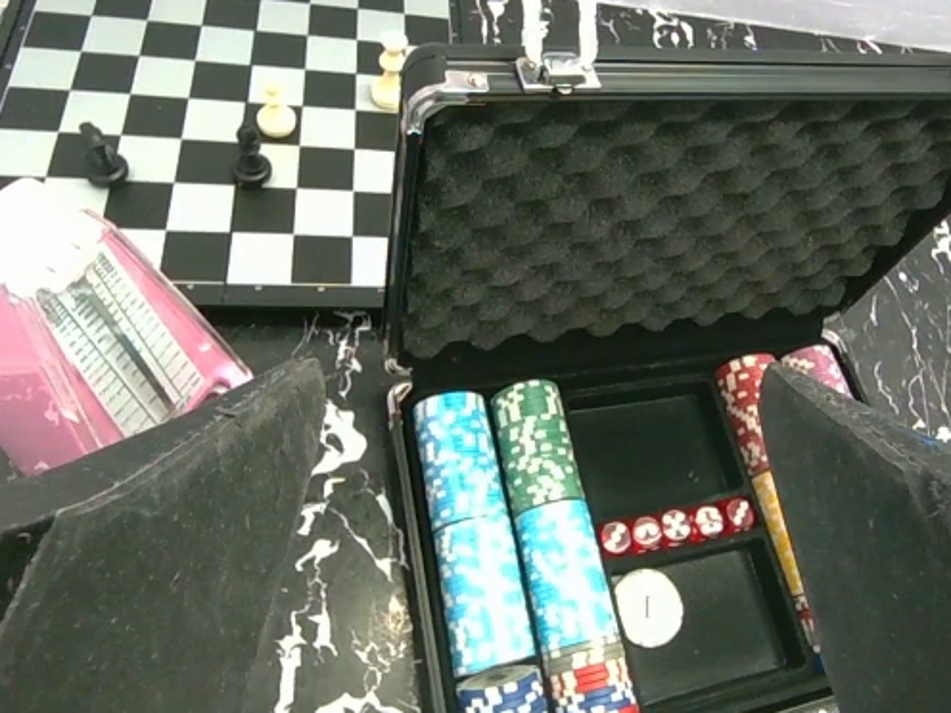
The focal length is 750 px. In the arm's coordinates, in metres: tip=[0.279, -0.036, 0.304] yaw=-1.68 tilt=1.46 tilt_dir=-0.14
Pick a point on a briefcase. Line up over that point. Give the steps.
Briefcase: pixel (633, 227)
Going straight down, the gripper lands at: (418, 617)
Error right in the picture ≈ 0.078 m
Error up in the picture ≈ 0.160 m
Picture right, in the arm's axes = (cos(yaw), sin(yaw)) = (cos(-1.68), sin(-1.68)) = (-0.109, -0.994)
Picture up, in the arm's axes = (-sin(yaw), cos(yaw)) = (0.994, -0.109)
Move = error right × picture right + error up × picture up = 0.078 × (-0.109, -0.994) + 0.160 × (0.994, -0.109) = (0.151, -0.095) m
Goal = tip + move = (0.279, -0.036) + (0.151, -0.095) = (0.430, -0.131) m
Distance to move = √(0.151² + (-0.095)²) = 0.178 m
Lined up before the move (within 0.02 m)? 0.178 ≥ 0.02, so no
